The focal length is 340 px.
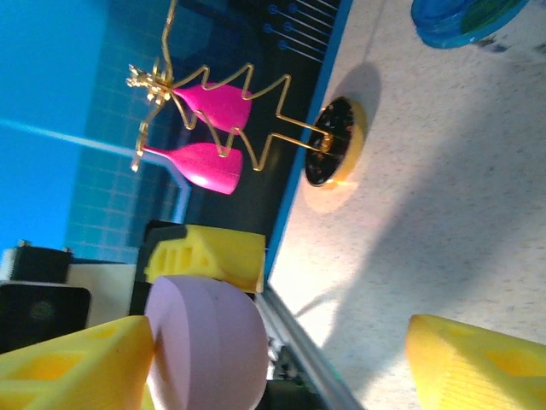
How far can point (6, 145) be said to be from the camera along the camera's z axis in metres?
0.56

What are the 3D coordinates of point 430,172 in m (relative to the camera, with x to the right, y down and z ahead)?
(0.175, -0.041, 0.373)

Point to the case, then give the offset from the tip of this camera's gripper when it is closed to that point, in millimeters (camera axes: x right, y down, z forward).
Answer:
(209, 342), offset (-17, -2, -11)

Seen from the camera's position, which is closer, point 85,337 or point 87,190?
point 85,337

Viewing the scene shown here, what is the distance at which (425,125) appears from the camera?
39.5 cm

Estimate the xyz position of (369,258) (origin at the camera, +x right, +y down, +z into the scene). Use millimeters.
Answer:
(125, 65, 436)

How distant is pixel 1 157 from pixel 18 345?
57.6 centimetres

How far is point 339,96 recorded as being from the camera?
0.60 metres

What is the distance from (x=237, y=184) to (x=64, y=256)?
56.1 cm

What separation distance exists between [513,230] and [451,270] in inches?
2.67

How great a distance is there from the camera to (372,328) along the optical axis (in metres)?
0.40

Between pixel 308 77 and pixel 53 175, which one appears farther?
pixel 308 77

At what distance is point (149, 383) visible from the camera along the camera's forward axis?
9.5 centimetres

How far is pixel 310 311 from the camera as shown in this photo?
21.11 inches

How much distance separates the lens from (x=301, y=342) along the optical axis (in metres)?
0.54

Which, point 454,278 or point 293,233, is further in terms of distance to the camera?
point 293,233

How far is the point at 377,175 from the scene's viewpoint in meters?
0.46

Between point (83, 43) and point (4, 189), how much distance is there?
288mm
